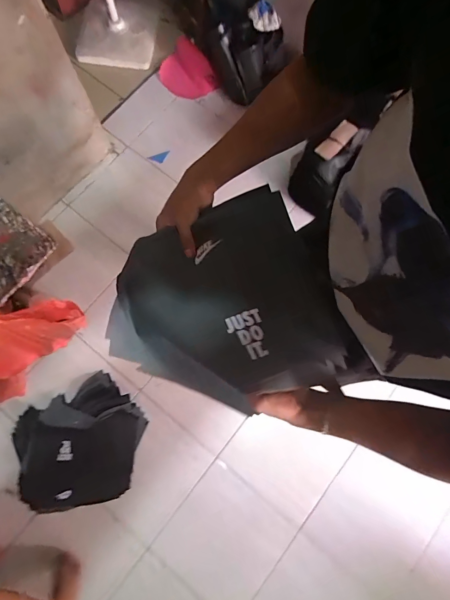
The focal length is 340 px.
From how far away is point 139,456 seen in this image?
1.28 meters

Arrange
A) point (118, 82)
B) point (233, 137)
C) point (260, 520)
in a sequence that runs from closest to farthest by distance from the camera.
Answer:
point (233, 137), point (260, 520), point (118, 82)

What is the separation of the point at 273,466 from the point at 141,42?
6.292 feet

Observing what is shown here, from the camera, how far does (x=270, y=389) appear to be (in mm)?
429

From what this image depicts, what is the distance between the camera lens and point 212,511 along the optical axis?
1.24 metres

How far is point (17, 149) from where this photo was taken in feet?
3.92

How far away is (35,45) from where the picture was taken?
3.336 feet

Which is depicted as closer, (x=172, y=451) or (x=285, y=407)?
(x=285, y=407)

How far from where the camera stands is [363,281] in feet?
1.28

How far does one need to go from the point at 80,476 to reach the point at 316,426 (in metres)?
1.13

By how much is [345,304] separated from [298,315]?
73mm

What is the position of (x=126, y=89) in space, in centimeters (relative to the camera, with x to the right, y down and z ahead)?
(-45.1, -96.2, 157.3)

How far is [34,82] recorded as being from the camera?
3.557ft

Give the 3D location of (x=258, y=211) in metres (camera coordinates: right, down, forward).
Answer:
(0.053, -0.137, 0.537)

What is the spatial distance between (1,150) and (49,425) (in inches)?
38.47

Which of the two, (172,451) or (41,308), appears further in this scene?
(172,451)

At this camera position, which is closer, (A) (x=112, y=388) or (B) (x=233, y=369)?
(B) (x=233, y=369)

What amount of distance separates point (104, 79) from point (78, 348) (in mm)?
1199

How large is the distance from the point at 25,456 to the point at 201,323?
3.768ft

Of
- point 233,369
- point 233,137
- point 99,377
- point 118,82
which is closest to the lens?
point 233,369

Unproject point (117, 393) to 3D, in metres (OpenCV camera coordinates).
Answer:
(-0.416, 0.361, 1.334)

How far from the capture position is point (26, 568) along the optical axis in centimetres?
111.3

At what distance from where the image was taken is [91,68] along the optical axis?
152.5 cm
